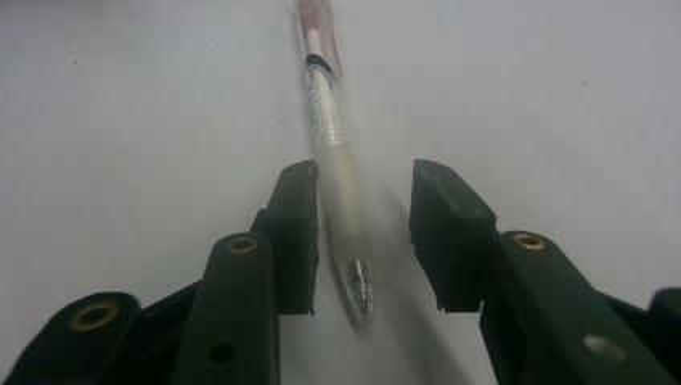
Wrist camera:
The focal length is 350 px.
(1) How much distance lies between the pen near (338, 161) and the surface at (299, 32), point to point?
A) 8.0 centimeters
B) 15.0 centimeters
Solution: A) 8.0 centimeters
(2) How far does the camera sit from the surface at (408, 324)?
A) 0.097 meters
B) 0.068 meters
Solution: A) 0.097 meters
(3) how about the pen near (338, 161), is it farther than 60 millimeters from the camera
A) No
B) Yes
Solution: B) Yes
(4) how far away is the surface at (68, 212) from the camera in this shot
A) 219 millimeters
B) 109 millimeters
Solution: B) 109 millimeters
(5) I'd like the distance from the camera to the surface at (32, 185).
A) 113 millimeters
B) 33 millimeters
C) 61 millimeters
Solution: A) 113 millimeters
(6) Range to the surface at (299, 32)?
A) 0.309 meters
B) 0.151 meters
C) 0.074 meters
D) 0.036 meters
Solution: B) 0.151 meters
